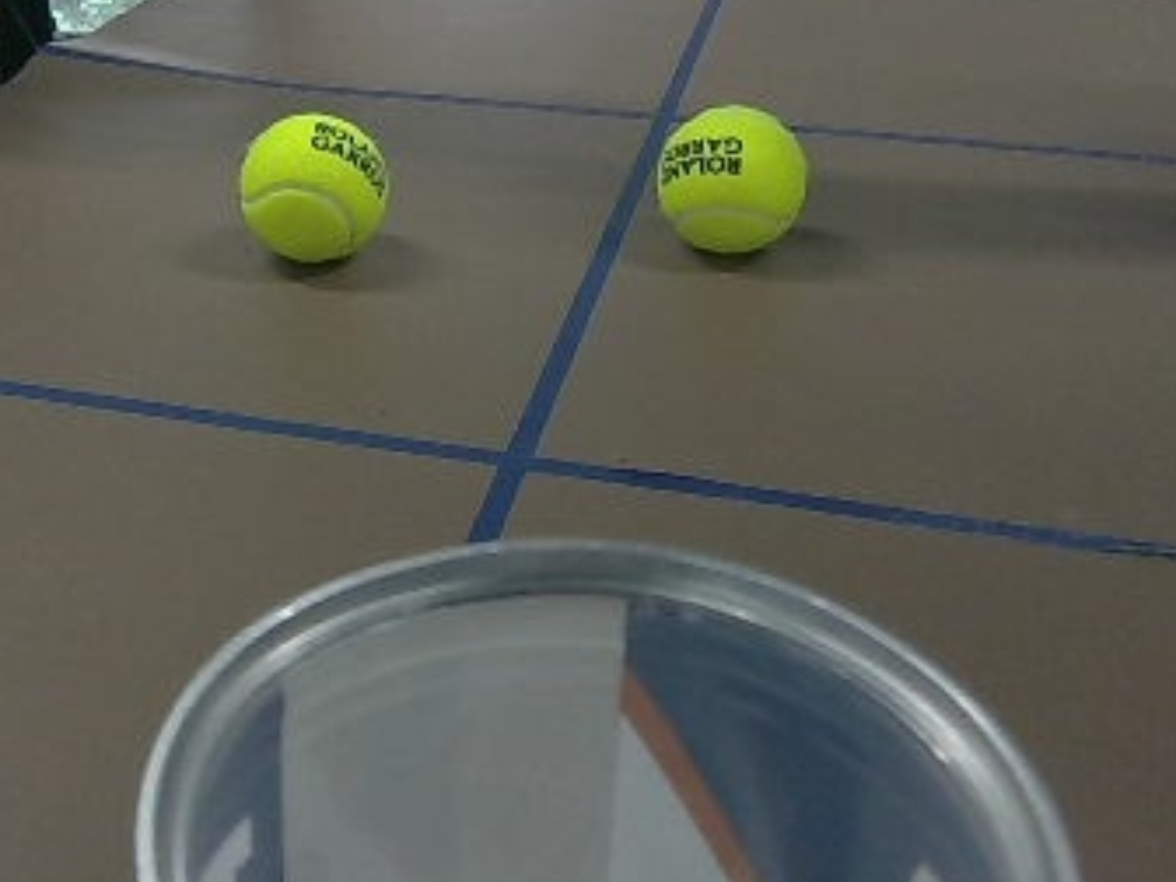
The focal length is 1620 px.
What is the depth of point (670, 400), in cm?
63.9
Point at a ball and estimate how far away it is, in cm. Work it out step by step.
Location: (316, 173)
Edge pixels: (239, 187), (386, 187)
Span in the image = 386 - 239 = 147 px
True span: about 6.7 cm
Depth = focal length * true span / span in the image = 1620 * 6.7 / 147 = 73.8 cm
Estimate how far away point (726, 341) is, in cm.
68.6
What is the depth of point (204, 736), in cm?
15.1
